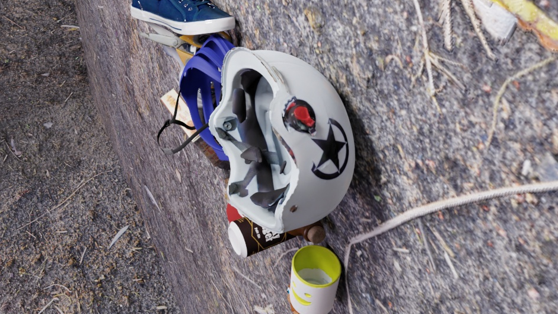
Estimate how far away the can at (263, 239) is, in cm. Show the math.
Opposite edges: (237, 254), (289, 233)
Real size ≈ 10.9 cm
Size in pixels = sqrt((289 - 237)^2 + (254 - 233)^2) = 56 px
Focal length ≈ 540 px
Depth = focal length * real size / size in pixels = 540 * 10.9 / 56 = 105.1 cm
